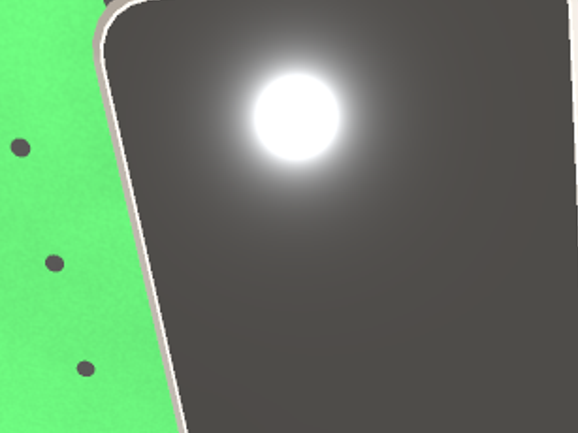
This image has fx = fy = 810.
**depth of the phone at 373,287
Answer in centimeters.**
12.4 cm

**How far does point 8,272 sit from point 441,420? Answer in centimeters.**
7.5 cm

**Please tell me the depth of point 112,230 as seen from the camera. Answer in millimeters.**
135 mm

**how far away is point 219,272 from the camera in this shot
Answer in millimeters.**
125 mm

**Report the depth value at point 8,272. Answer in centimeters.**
13.9 cm

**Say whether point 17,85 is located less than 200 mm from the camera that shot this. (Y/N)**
Y

